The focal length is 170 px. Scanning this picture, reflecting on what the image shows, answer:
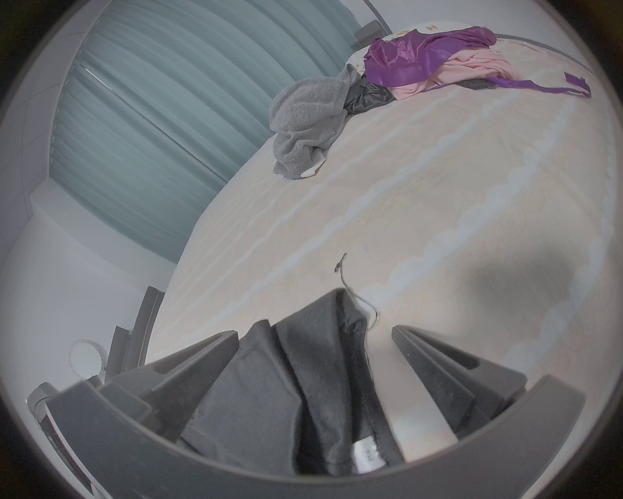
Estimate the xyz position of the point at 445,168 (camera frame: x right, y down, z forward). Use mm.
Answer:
(113, -68, 108)

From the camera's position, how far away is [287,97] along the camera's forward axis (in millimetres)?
259

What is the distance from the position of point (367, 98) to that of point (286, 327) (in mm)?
391

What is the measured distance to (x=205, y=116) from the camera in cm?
96.9

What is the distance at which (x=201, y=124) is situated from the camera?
1002 millimetres

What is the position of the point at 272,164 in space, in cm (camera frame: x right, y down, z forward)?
(-10.9, -24.0, 44.1)

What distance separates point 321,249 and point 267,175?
1.117 ft

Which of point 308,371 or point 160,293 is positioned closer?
point 308,371

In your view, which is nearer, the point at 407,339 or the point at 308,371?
the point at 407,339

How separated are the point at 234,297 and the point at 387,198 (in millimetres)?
218

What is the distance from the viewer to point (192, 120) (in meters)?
0.959

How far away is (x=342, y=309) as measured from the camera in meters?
0.108

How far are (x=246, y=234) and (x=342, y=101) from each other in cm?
32.0

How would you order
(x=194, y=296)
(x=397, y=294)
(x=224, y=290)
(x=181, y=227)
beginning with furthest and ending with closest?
(x=181, y=227) → (x=194, y=296) → (x=224, y=290) → (x=397, y=294)

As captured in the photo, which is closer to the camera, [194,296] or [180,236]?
[194,296]

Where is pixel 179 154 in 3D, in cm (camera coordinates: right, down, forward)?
(-117.0, -84.2, 112.1)

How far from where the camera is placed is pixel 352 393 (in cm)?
7.7

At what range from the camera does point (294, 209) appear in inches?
8.82

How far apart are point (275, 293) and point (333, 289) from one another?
0.072 metres

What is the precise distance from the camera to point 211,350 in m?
0.064

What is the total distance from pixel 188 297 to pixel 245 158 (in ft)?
4.340

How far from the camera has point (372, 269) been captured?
0.114m

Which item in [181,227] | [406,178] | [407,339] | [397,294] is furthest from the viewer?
[181,227]
